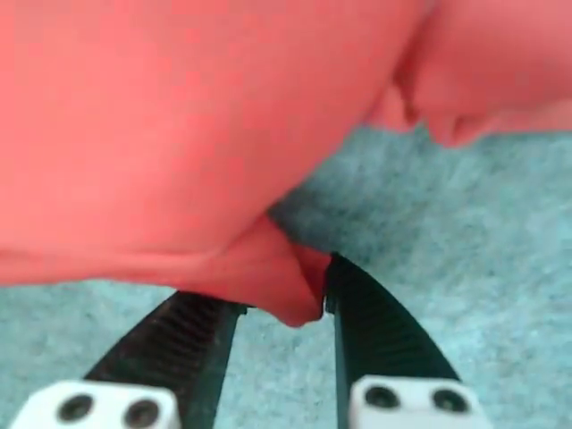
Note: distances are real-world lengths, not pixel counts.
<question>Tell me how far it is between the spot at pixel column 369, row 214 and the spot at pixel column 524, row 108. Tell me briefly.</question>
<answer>Straight line: 4.2 centimeters.</answer>
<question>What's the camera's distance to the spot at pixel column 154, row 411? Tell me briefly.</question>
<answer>I'd say 7.3 centimeters.</answer>
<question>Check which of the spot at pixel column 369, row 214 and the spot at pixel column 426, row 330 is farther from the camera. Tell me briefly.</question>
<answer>The spot at pixel column 426, row 330, it's more distant.</answer>
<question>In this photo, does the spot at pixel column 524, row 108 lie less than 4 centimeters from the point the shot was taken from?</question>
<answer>No.</answer>
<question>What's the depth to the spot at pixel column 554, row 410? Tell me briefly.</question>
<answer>It's 16.3 centimeters away.</answer>
